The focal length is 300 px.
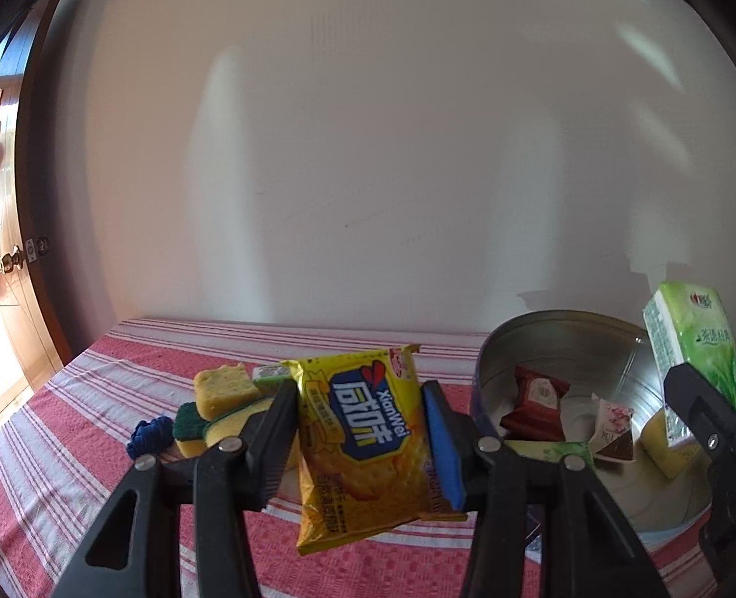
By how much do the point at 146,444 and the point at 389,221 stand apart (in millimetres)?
324

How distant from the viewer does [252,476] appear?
0.07 meters

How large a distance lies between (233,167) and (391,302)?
26.4 cm

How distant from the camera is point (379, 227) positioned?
32.9cm

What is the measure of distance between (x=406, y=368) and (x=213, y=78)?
418 millimetres

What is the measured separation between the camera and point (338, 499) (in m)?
0.08

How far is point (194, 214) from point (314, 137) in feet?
0.67

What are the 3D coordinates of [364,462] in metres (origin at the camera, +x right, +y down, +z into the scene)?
(-0.001, 0.054, 0.088)

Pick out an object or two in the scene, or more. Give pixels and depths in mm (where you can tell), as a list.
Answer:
- red snack packet (535, 403): 195 mm
- small wrapped sweet (610, 429)
- red striped cloth (74, 417)
- round metal tin (564, 330): 263 mm
- wooden door (11, 281)
- yellow cracker packet (362, 441): 92 mm

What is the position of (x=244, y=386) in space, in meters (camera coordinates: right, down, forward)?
(-0.088, 0.063, 0.196)

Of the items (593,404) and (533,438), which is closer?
(533,438)

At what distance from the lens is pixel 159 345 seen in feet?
1.16

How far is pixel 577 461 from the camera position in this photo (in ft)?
0.20

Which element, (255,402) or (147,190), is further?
(147,190)

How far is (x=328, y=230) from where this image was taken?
13.44 inches

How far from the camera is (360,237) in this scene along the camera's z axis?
339mm

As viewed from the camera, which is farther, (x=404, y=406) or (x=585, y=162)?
(x=585, y=162)

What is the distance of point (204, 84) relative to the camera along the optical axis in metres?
0.28
